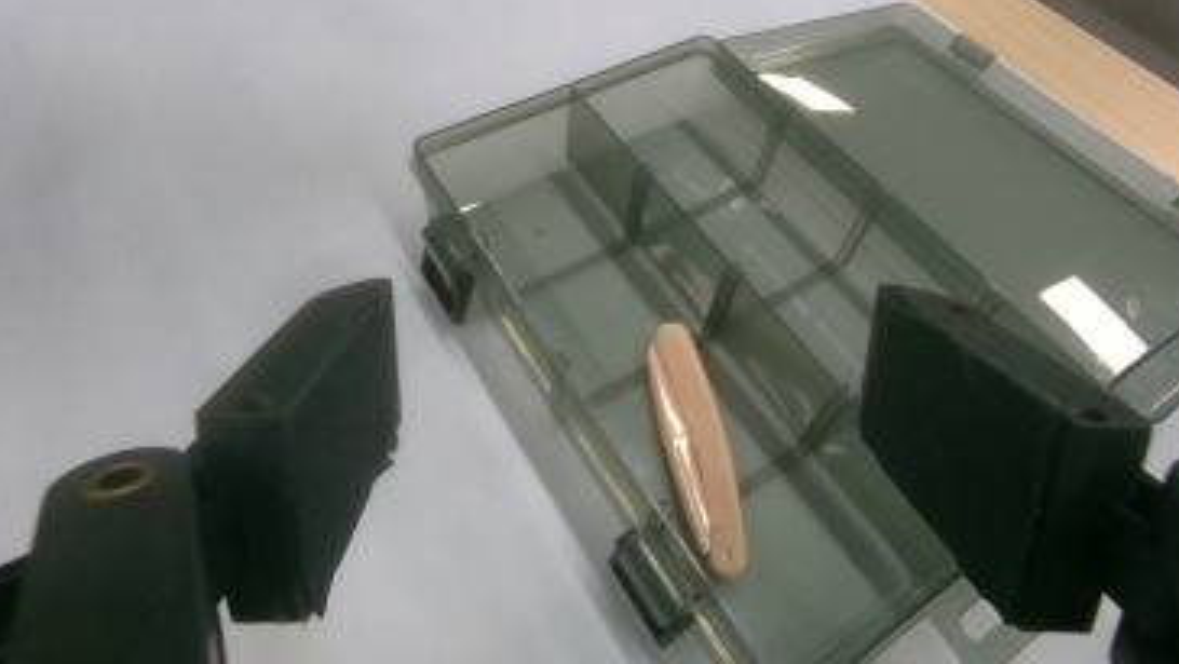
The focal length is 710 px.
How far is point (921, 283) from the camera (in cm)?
24.1
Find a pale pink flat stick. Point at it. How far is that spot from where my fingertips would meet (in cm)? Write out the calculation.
Where the fingertips would meet: pixel (621, 316), depth ≈ 11.2 cm
Pale pink flat stick: pixel (691, 448), depth ≈ 21.3 cm
Ahead = object depth - fingertip depth = 21.3 - 11.2 = 10.1 cm
Right of the fingertips ≈ 2.9 cm
Down from the fingertips ≈ 4.6 cm
Total distance = sqrt(ahead^2 + right^2 + down^2) = sqrt(10.1^2 + 2.9^2 + 4.6^2) = 11.5 cm
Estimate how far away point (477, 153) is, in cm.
25.7
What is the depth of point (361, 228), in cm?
27.1
